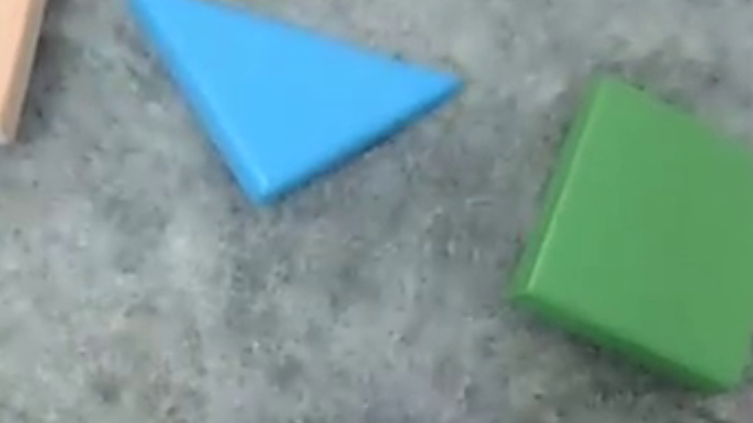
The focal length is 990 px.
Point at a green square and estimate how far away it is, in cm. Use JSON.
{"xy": [657, 234], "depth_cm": 14.4}
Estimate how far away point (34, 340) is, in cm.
13.5
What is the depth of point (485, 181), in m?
0.151
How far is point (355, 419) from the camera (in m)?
0.143
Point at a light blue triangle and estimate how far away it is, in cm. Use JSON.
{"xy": [282, 102], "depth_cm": 13.7}
